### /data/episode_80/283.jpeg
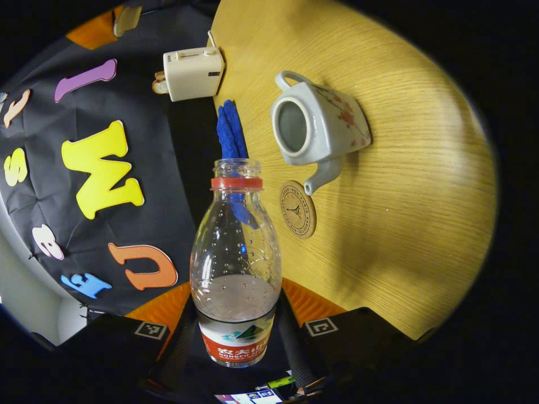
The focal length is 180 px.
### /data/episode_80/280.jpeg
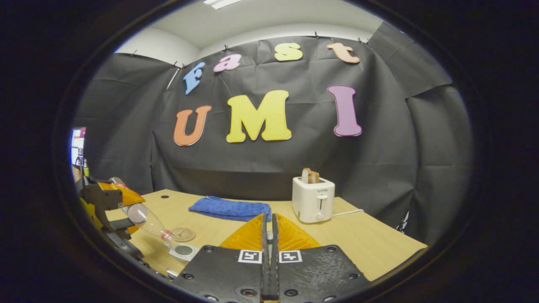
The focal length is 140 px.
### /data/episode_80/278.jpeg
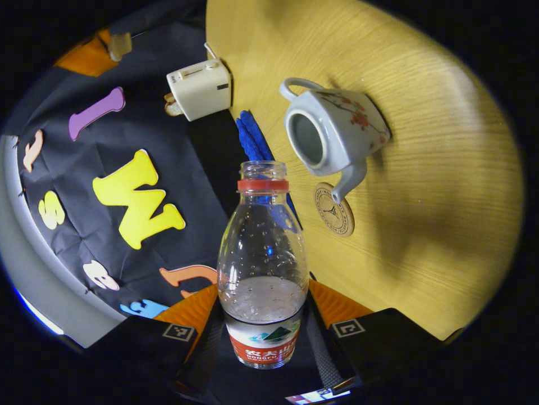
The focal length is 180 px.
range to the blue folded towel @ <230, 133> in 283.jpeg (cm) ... 38.3
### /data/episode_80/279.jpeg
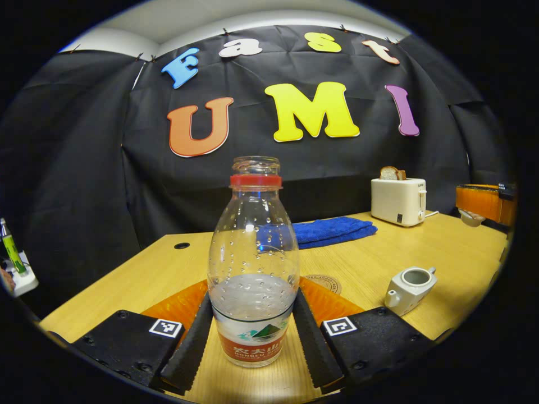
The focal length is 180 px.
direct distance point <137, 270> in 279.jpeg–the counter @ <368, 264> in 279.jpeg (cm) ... 50.8
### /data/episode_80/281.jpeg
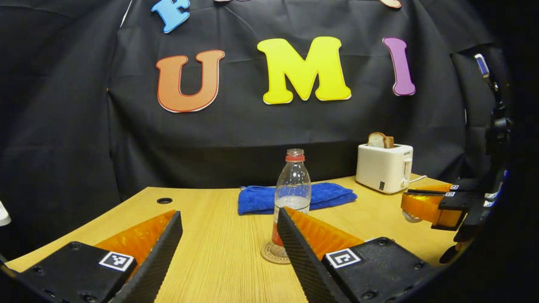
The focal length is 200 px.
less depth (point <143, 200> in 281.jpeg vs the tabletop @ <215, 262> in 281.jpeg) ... tabletop @ <215, 262> in 281.jpeg
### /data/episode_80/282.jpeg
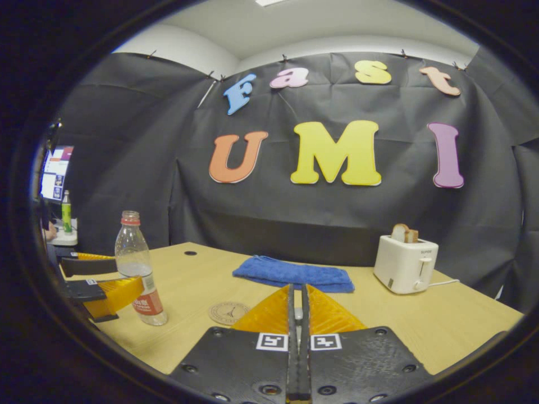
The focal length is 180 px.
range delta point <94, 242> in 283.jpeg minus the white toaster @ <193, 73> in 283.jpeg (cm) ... 17.0
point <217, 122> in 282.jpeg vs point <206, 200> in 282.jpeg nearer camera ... point <206, 200> in 282.jpeg
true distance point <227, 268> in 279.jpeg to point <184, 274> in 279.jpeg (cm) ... 29.8
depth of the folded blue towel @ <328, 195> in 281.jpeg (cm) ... 51.4
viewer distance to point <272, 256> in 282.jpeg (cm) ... 72.0
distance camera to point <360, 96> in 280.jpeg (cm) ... 53.2
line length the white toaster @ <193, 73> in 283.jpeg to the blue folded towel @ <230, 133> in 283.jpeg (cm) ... 20.5
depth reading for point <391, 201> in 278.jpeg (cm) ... 12.8
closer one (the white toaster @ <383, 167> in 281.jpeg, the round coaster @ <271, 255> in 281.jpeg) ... round coaster
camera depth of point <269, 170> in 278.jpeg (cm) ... 9.4
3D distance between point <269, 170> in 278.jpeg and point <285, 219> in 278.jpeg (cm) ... 3.2
